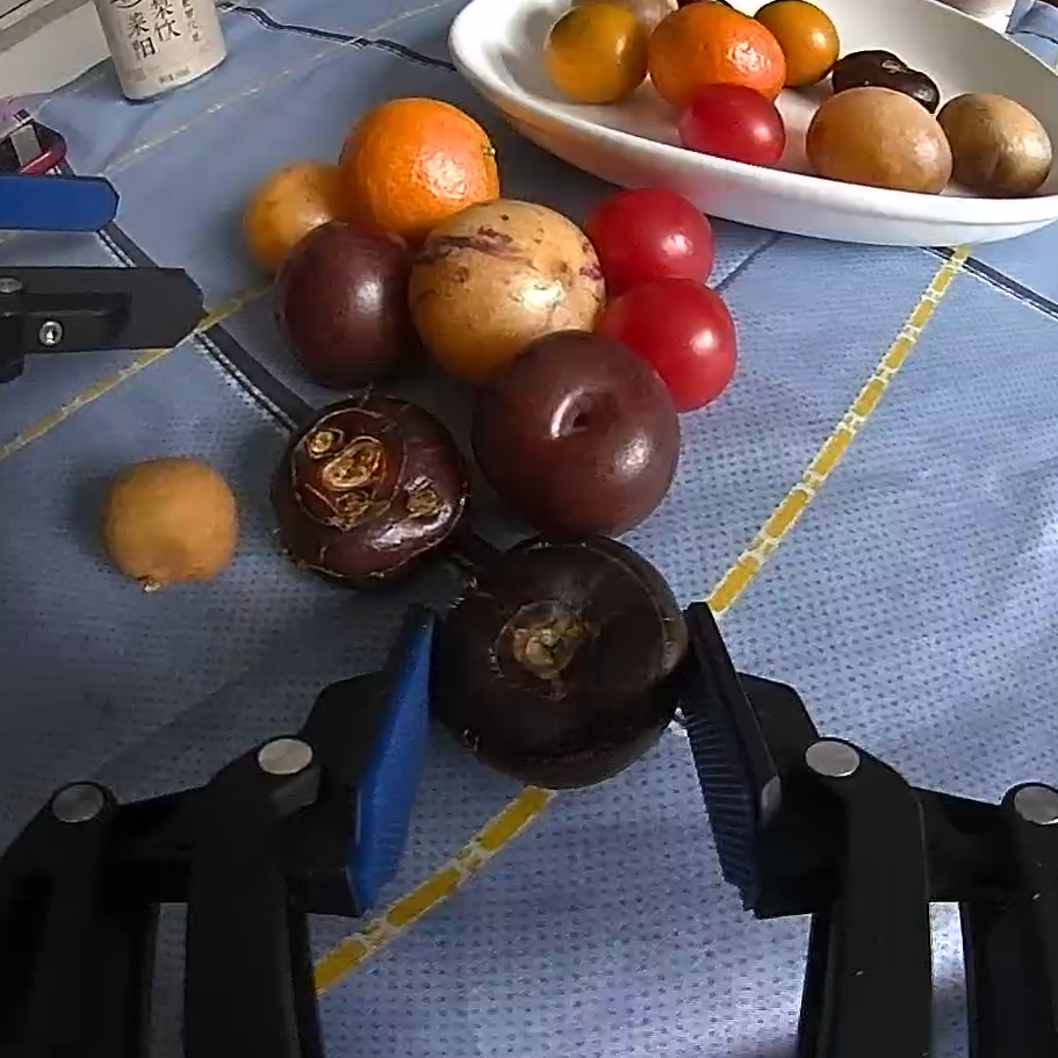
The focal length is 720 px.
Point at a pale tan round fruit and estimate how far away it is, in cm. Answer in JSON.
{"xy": [502, 276], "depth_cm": 14.1}
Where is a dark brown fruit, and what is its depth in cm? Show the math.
Pixel: (554, 675)
Edge pixels: (485, 761), (644, 559)
Apparent span = √((644 - 485)² + (761 - 559)²) = 257 px
Real span ≈ 4.1 cm
Distance = focal length × real span / apparent span = 720 × 4.1 / 257 = 11.5 cm
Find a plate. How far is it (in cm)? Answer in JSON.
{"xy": [496, 41], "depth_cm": 24.8}
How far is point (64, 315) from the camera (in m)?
0.115
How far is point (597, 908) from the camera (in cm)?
9.9
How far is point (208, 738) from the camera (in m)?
0.114
